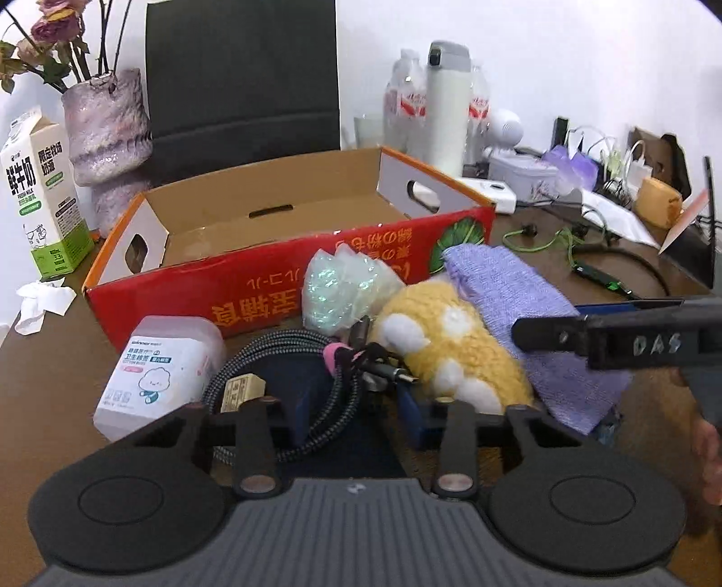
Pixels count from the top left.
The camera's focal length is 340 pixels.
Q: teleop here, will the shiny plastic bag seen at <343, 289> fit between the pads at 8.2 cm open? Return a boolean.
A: True
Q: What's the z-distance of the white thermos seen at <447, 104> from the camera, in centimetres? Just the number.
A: 39.8
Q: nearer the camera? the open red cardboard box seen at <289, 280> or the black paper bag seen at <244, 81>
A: open red cardboard box
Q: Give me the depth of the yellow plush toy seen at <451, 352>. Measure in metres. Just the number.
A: 0.158
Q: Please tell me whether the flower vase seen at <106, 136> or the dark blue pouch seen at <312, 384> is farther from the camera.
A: flower vase
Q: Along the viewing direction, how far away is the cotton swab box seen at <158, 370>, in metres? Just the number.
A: 0.159
